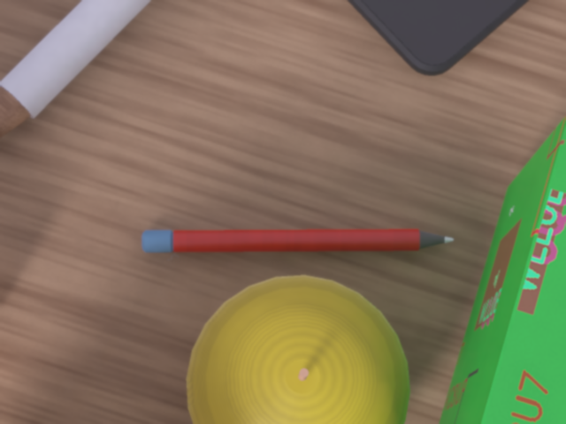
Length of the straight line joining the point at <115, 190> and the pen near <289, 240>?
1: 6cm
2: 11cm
1
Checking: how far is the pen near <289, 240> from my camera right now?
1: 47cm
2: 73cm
1
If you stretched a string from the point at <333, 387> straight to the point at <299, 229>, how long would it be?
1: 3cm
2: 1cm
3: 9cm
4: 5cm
3
